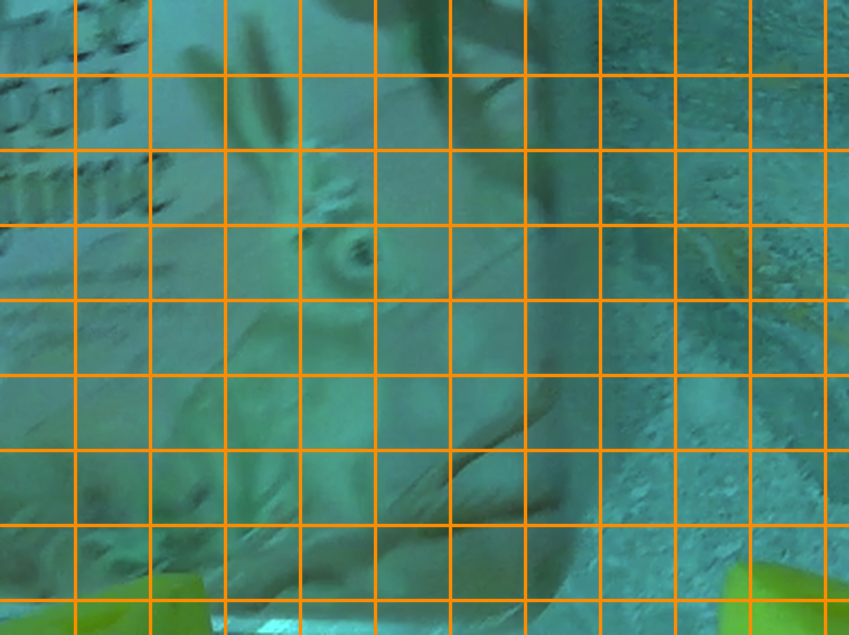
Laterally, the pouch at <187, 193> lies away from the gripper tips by 0.046 m left.
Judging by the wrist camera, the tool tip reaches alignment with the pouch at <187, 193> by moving up.
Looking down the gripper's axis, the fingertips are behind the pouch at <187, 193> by 0.066 m.
